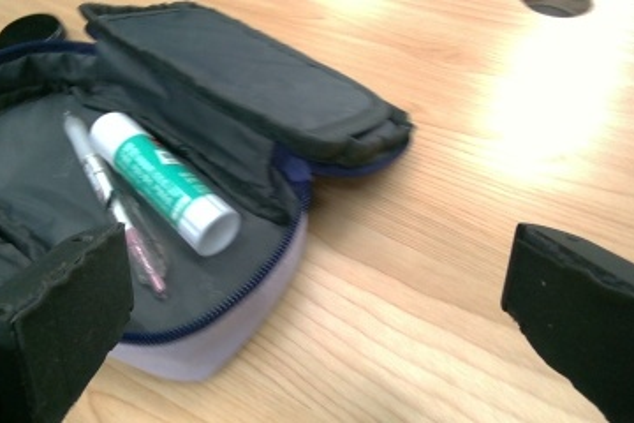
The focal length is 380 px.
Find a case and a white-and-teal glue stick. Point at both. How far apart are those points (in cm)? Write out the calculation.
Case: at (265, 118), depth ~ 16.8 cm
White-and-teal glue stick: at (198, 214), depth ~ 16.6 cm
Difference across the image ~ 5.1 cm
Depth difference = 16.8 - 16.6 = 0.2 cm
Straight-line distance = sqrt(difference across the image**2 + depth difference**2) = sqrt(5.1**2 + 0.2**2) = 5.1 cm
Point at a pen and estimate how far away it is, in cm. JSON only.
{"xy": [148, 267], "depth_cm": 17.8}
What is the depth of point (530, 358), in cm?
15.6
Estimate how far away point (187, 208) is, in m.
0.168
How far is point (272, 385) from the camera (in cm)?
15.6
